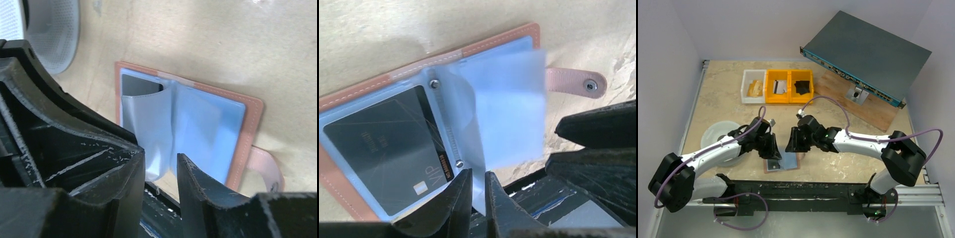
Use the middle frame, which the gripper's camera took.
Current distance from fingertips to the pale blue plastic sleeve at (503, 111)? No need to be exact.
Approximately 6 cm.
